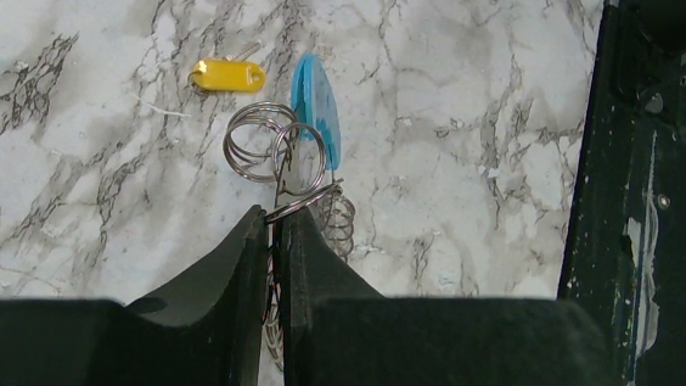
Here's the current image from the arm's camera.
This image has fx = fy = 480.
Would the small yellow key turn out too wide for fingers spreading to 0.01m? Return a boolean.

True

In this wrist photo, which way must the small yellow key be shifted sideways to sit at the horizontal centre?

Right.

